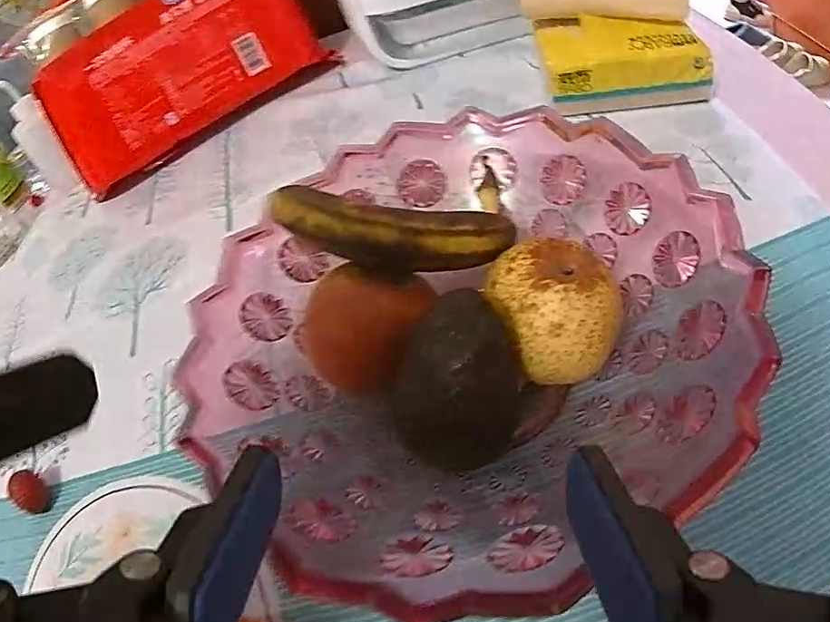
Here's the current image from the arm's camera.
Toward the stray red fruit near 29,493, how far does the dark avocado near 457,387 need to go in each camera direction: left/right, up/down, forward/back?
Left: 27.1cm, down: 9.0cm and forward: 6.6cm
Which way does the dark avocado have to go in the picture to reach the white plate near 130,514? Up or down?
Down
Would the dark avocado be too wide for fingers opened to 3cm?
Yes
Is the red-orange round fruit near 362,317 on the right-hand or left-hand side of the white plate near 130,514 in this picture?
Right
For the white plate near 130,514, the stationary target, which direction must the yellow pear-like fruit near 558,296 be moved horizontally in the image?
Left
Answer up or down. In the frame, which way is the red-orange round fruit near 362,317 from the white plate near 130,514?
Up
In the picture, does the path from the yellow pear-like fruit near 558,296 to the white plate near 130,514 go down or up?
Down
